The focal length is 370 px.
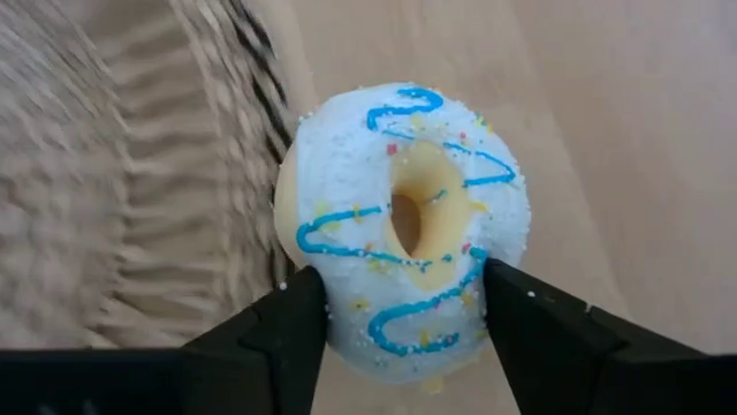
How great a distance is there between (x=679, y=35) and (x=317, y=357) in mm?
203

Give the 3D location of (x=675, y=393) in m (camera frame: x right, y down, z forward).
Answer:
(0.038, 0.023, 0.046)

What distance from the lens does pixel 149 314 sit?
126 millimetres

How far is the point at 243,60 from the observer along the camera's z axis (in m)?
0.147

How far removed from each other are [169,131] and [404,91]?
0.093 meters

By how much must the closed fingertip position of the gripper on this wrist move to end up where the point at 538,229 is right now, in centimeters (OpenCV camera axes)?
(5.4, -1.1, 3.4)

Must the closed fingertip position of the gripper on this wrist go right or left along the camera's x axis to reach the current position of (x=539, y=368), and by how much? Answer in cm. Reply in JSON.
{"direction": "right", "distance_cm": 2.4}

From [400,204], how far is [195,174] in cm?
7.9

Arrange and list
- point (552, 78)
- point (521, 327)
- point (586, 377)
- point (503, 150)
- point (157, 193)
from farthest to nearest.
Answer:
point (552, 78)
point (157, 193)
point (503, 150)
point (521, 327)
point (586, 377)

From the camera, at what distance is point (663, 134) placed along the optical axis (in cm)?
15.4

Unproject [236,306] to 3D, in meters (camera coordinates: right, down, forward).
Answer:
(-0.046, 0.033, 0.128)

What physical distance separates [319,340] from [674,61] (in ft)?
0.618

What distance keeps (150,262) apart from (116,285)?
13 millimetres

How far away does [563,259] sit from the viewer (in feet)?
0.462

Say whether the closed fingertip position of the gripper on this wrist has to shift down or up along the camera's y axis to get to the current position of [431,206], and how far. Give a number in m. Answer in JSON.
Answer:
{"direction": "up", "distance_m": 0.019}

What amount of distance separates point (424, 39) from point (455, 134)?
7.4 centimetres

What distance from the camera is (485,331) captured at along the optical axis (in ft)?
0.317

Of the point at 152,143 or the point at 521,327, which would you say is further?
the point at 152,143

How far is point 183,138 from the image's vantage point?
13.9cm

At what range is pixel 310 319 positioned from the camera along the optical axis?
3.15 inches

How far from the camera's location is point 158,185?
0.135 m

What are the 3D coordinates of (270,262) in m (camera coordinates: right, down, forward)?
(-0.035, 0.019, 0.132)

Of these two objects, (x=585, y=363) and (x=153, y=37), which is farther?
(x=153, y=37)

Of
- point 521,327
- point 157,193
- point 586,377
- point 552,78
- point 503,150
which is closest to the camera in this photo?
point 586,377

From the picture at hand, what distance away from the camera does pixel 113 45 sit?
145 millimetres

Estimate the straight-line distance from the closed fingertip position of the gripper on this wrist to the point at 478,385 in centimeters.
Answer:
5.5

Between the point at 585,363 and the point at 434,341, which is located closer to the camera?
the point at 585,363
